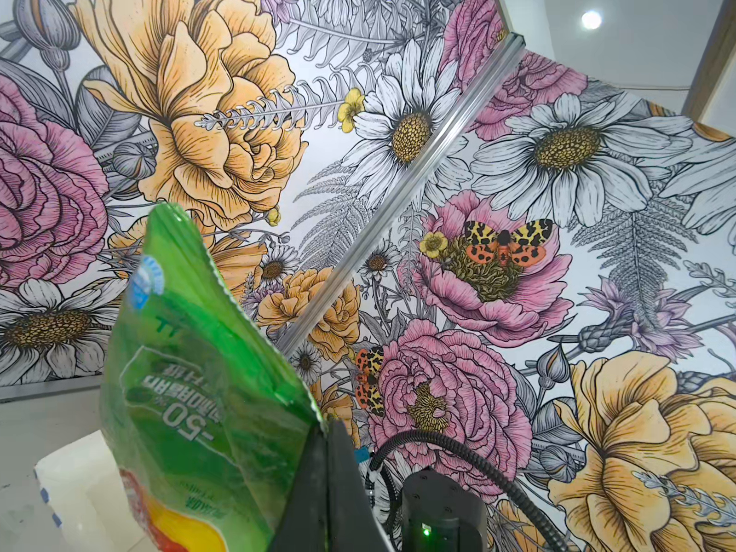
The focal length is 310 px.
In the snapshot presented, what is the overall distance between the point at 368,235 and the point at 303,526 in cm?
76.0

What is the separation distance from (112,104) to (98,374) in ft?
1.695

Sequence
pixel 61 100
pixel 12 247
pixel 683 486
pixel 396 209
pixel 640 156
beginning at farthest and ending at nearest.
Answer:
pixel 396 209, pixel 640 156, pixel 683 486, pixel 12 247, pixel 61 100

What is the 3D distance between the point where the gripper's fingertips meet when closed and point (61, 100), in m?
0.449

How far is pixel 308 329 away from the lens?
36.01 inches

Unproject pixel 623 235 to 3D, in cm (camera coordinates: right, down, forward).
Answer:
(40.8, -6.2, 55.9)

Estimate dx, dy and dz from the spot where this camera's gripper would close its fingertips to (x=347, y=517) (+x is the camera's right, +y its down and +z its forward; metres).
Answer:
(0.009, -0.003, -0.032)

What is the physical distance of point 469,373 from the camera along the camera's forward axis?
67.1 centimetres

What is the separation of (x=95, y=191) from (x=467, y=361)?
0.698 meters

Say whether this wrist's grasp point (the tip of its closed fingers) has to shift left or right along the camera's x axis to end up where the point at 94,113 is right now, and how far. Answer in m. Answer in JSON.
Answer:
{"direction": "left", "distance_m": 0.312}

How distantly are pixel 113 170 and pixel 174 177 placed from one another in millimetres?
76

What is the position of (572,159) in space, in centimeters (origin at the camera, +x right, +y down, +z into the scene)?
(36.2, -19.6, 60.3)

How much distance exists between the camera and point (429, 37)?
55.2 cm

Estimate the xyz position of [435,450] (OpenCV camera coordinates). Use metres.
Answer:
(0.138, 0.347, 0.698)

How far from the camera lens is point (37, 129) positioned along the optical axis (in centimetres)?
29.9

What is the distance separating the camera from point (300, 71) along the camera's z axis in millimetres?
447

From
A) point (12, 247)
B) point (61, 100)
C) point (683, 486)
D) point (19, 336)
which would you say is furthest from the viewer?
point (683, 486)

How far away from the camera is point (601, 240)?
574 millimetres

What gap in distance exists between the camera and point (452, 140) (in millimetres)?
722

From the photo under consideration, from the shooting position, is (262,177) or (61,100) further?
(262,177)

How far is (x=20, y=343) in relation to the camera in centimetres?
43.4

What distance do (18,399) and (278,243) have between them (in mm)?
519

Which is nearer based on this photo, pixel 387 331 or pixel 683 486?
pixel 683 486

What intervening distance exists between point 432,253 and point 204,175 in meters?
0.496

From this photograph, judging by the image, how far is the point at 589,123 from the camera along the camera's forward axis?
593mm

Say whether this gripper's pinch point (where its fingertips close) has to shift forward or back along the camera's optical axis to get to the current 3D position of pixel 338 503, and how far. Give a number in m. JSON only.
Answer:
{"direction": "back", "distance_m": 0.028}
